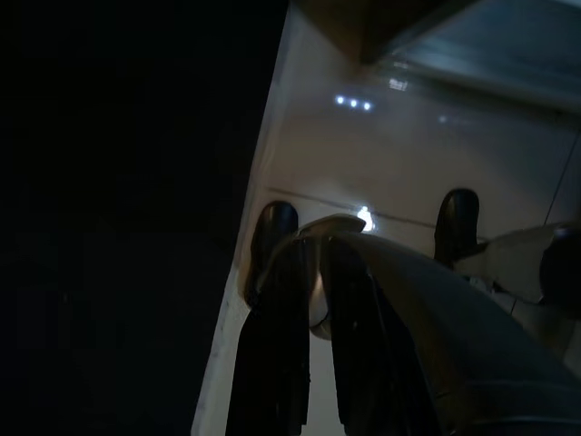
Q1. How far is the surface at <172, 291> from where the picture was taken?
1: 131.0 cm
2: 29.8 cm
3: 62.4 cm
A1. 3

Q2. Could you check if the surface at <255, 277> is closer to the camera than 36 cm?
1: Yes
2: No
A2. 2

Q3. what is distance between the surface at <306, 146> and the surface at <172, 291>
1: 64.0 cm
2: 32.8 cm
A3. 2

Q4. How far from the camera would you say the surface at <497, 259> is?
1: 51.4 cm
2: 29.9 cm
A4. 1

